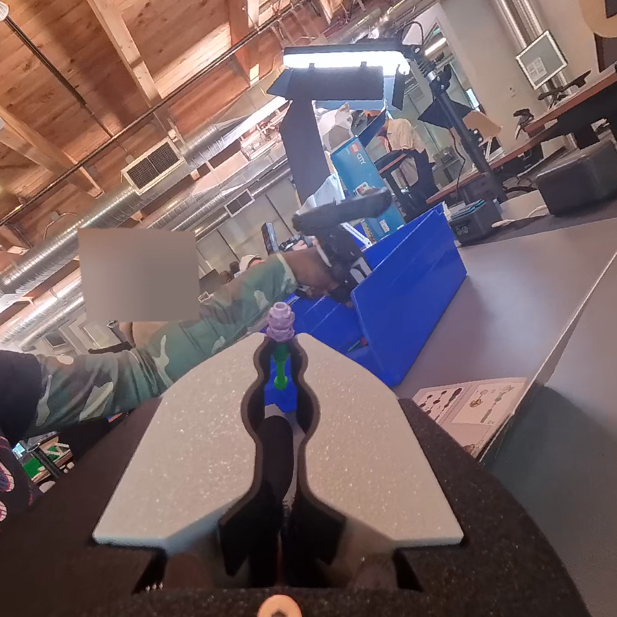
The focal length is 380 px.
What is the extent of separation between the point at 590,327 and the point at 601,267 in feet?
0.332

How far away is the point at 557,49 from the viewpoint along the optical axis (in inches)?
133.08

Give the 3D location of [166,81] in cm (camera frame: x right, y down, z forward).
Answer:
(-164.6, -247.8, 458.0)

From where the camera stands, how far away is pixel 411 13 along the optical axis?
498.3cm

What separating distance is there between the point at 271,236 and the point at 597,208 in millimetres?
1081

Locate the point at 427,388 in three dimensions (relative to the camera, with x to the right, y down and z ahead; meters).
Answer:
(0.098, 0.072, 0.316)

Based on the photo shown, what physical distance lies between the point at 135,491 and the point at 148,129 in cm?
553.2

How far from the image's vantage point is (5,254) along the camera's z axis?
4.519m

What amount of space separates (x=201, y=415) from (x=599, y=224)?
0.489 m

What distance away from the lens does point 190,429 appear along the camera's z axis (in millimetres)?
81

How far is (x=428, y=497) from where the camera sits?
6.8 centimetres

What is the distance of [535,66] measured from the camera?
139.01 inches

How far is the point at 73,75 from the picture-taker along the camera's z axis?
364.1cm

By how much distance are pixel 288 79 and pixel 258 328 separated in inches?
28.91

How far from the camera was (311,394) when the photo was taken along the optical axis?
96 mm

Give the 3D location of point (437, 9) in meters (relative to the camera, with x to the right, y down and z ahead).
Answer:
(1.540, -3.575, 5.371)

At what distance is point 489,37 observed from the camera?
5.449m
